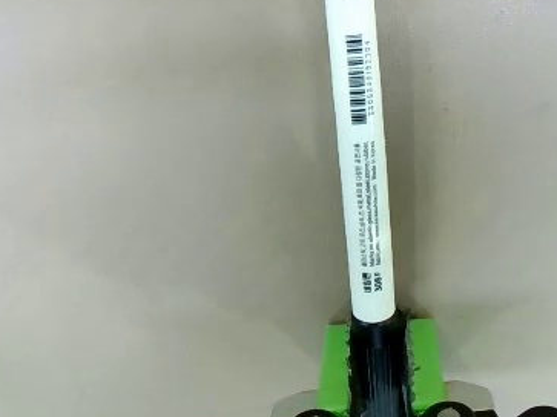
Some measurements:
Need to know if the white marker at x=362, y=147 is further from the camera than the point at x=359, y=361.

no

